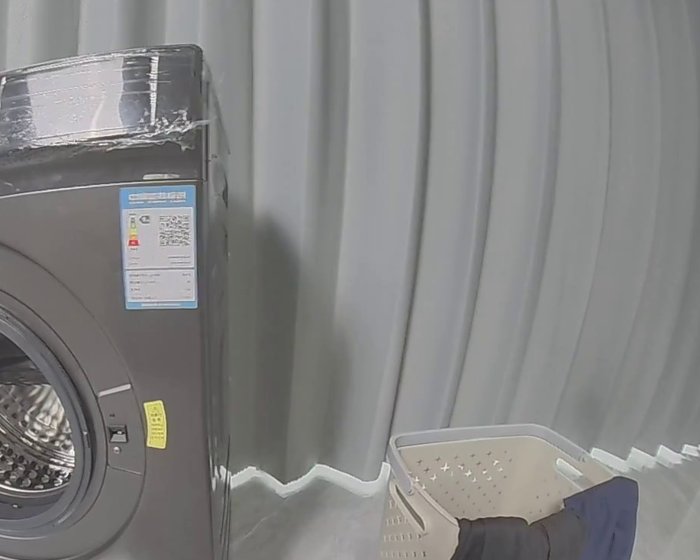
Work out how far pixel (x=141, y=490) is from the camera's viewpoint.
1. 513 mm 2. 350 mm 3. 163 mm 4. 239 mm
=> 2
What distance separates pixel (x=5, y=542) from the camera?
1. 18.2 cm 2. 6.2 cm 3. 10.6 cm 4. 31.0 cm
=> 4
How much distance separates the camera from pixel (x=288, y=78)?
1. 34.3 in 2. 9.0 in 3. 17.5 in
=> 1
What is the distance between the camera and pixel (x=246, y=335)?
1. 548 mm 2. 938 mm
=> 2
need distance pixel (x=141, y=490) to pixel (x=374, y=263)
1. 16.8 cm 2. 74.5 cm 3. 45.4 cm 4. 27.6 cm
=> 2
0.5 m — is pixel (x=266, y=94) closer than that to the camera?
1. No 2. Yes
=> 1
